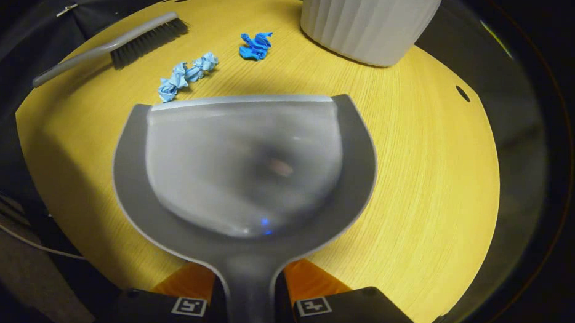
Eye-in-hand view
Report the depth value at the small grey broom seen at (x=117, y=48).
Approx. 173 millimeters
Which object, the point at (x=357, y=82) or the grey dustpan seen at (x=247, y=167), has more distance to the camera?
The point at (x=357, y=82)
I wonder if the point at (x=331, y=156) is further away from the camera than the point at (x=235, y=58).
No
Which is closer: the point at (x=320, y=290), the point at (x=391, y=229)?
The point at (x=320, y=290)
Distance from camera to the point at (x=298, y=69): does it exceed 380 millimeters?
No
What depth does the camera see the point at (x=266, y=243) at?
Approx. 134 millimeters
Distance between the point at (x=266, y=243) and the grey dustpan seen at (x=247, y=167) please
Approx. 73 millimeters
